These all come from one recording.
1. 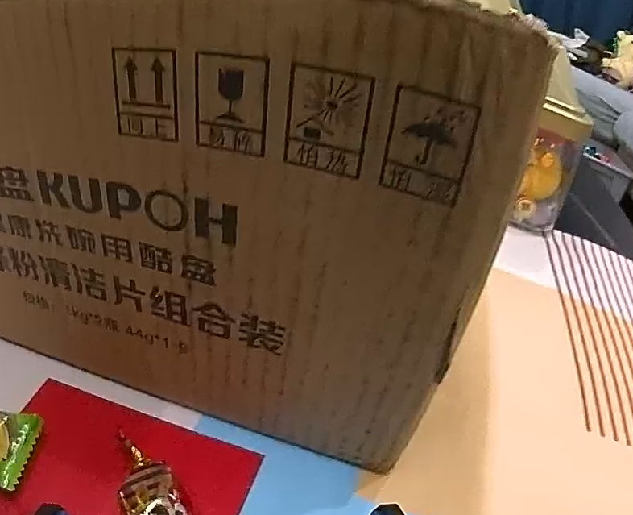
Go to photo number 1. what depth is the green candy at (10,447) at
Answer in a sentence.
The green candy at (10,447) lies at roughly 13.8 cm from the camera.

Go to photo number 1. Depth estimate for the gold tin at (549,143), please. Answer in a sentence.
From where the picture was taken, the gold tin at (549,143) is about 32.8 cm away.

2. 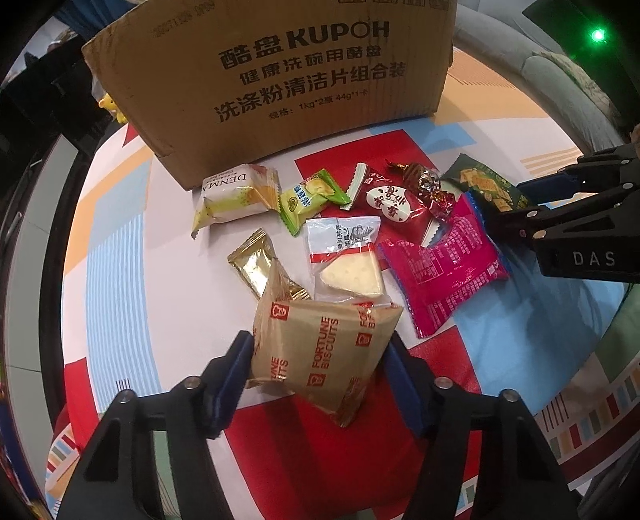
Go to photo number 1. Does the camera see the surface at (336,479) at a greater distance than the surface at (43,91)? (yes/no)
Yes

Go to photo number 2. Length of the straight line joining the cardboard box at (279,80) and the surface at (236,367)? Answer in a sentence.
A string stretched from the cardboard box at (279,80) to the surface at (236,367) would measure 15.3 cm.

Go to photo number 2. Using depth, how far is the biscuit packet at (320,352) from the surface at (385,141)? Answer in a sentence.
The estimated distance from the surface at (385,141) to the biscuit packet at (320,352) is 16.4 cm.

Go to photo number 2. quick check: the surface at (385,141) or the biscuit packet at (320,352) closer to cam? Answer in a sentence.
The surface at (385,141) and the biscuit packet at (320,352) differ in depth, and the closer of them is the biscuit packet at (320,352).

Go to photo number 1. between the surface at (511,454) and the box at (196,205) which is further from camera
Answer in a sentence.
Ranking the surface at (511,454) and the box at (196,205) by depth, the farther comes out as the surface at (511,454).

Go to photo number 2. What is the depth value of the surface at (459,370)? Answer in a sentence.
From the lens, the surface at (459,370) is about 11.3 cm away.

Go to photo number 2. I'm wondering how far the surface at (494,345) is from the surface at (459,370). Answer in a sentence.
The surface at (459,370) and the surface at (494,345) are 2.8 cm apart.

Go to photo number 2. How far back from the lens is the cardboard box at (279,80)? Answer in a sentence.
The cardboard box at (279,80) is at a depth of 11.2 cm.

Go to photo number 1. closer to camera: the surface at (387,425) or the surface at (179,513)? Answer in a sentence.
Of the surface at (387,425) and the surface at (179,513), the lower depth value goes to the surface at (179,513).

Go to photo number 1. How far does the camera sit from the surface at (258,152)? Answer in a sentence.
From where the picture was taken, the surface at (258,152) is about 11.2 cm away.

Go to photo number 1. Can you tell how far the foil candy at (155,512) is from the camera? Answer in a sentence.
From where the picture was taken, the foil candy at (155,512) is about 12.4 cm away.

